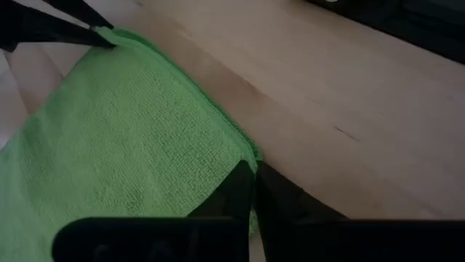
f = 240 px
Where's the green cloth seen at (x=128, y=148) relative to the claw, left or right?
left
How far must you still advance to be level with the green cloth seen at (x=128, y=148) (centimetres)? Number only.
5.6
